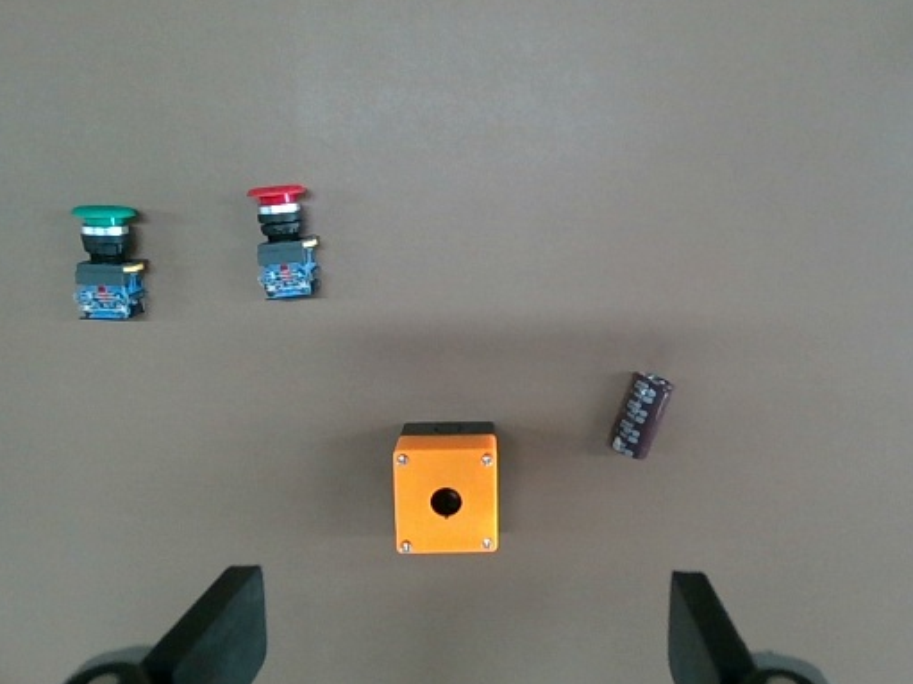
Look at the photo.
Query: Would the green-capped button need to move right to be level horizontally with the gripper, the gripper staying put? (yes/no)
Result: Yes.
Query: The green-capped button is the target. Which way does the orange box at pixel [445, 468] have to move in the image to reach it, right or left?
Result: Left.
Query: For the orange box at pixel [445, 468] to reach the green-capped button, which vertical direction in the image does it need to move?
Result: Up.
